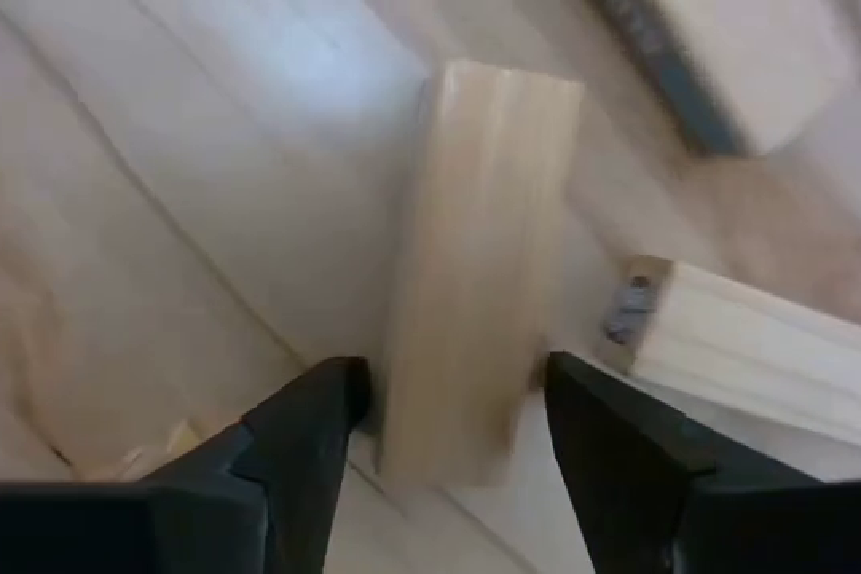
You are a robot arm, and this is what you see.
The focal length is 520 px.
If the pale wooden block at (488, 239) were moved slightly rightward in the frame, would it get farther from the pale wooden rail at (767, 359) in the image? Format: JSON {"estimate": "no"}
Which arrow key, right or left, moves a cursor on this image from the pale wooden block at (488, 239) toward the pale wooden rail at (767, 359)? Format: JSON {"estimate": "right"}
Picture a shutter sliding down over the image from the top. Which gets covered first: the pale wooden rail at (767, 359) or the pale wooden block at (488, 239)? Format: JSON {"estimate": "the pale wooden block"}
